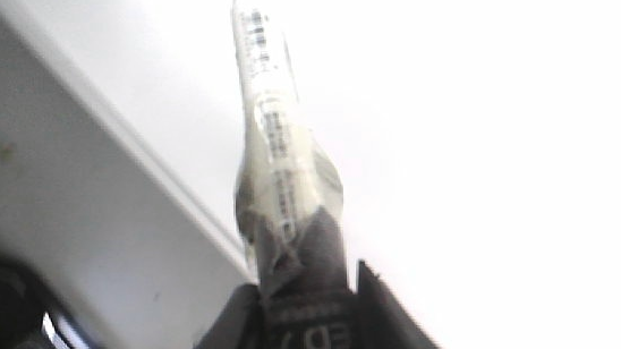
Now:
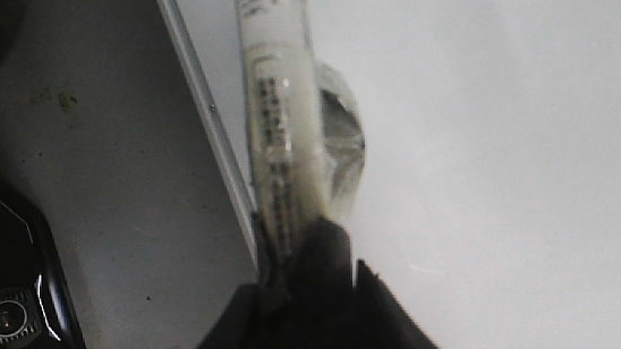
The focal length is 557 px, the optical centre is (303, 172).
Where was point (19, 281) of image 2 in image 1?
[26, 327]
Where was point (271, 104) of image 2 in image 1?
moved
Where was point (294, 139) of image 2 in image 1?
moved
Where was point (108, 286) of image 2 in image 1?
[114, 302]
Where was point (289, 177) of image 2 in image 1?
moved
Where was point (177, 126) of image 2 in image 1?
hidden
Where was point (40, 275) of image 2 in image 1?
[45, 317]
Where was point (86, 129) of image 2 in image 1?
[33, 172]
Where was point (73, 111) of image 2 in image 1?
[14, 161]
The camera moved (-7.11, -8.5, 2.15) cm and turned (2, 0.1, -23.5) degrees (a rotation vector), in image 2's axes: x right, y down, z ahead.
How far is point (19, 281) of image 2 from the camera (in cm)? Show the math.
In image 1: (26, 327)
Lens distortion: small
Corrected for the turn = (26, 327) rotated by (-2, -0.1, 23.5) degrees = (-20, 223)
Disparity in y = 223 - 281 = -58 px
Pixels from centre = 223 - 172 = 51 px
Depth = (focal length × move down - pixels from centre × move ahead) / disparity = (557 × (-8.5) - 51 × 2.15) / (-58) = (-4734.5 - 109.65) / (-58) = -4844.15 / (-58) = 83.5 cm
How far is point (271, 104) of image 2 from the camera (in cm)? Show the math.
In image 1: it moved, so can't triangulate
Estimated depth ≈ 11.2 cm
